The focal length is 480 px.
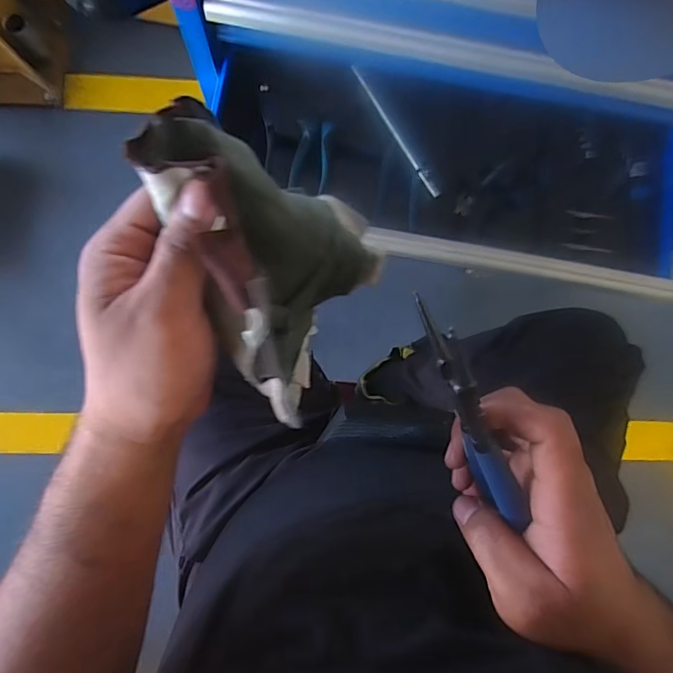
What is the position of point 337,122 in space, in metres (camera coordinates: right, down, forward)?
(0.001, -0.277, 0.615)

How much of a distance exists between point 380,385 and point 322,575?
0.709 m

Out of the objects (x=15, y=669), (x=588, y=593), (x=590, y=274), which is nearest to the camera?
(x=588, y=593)

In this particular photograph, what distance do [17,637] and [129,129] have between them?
1613 millimetres

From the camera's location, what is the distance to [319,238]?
22.9 centimetres

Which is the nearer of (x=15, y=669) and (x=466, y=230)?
(x=15, y=669)

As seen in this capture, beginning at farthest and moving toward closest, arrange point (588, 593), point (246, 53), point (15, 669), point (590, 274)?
point (246, 53) > point (590, 274) > point (15, 669) > point (588, 593)

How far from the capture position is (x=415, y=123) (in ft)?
2.000

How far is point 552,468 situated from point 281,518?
202mm

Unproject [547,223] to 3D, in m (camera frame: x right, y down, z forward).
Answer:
(0.266, -0.142, 0.599)

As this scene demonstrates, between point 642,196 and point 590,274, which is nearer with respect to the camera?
point 590,274

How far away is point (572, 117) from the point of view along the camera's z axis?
0.606 m

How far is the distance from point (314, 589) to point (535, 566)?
0.122 m

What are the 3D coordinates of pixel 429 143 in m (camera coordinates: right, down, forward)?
(0.119, -0.247, 0.609)

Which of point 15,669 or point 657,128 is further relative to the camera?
point 657,128

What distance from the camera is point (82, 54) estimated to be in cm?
126.0

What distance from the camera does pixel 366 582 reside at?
10.32 inches

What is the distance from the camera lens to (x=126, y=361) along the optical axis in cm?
20.1

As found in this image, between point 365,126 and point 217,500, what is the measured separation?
47.7 cm

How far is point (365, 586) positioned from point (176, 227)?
0.210m

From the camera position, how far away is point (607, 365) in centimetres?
58.2

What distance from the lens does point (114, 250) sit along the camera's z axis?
20.8cm

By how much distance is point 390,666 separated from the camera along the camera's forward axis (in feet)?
0.723
